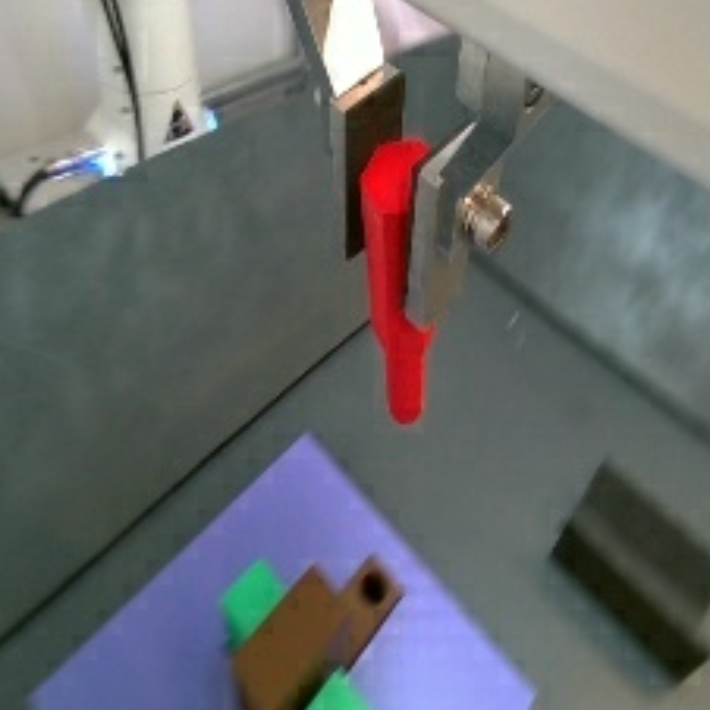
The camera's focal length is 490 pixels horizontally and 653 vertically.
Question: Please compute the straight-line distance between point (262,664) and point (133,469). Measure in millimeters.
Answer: 234 mm

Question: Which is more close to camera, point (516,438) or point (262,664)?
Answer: point (262,664)

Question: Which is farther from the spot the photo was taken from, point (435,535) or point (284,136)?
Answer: point (284,136)

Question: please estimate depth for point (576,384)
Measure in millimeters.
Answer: 564 mm

